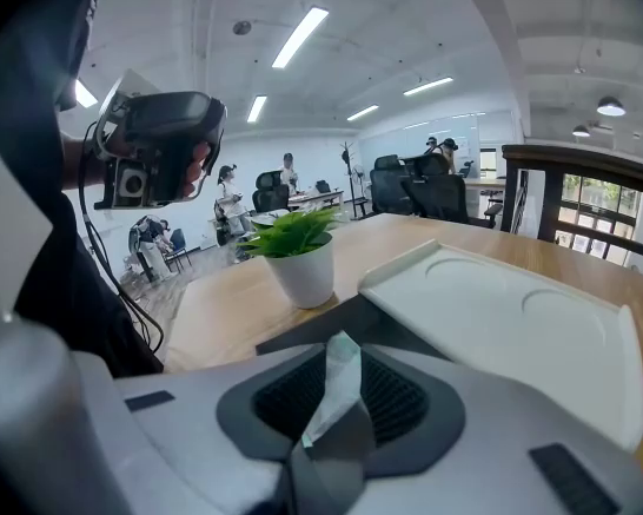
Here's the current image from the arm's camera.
### What distance separates the surface at (499,200) from the camera, in cm? Reply in plain English.
197.9 cm, roughly.

### whether the surface at (304,248) is farther from the viewer than the surface at (455,225)
Answer yes or no.
no

### The surface at (409,170): how much farther than the surface at (271,335), in cm? Reply in plain English.
The surface at (409,170) sits 73.6 cm further back.

### What depth would a depth sensor at the camera report for the surface at (325,279), in cm? Reply in plain English.
Around 26.6 cm.

### At what distance from the camera does the surface at (272,162) appear, in cm? Reply in plain English.
Approximately 462.9 cm.

### The surface at (272,162) to the surface at (325,279), how far, in cm? Reply in plain English.
Looks like 532.9 cm.

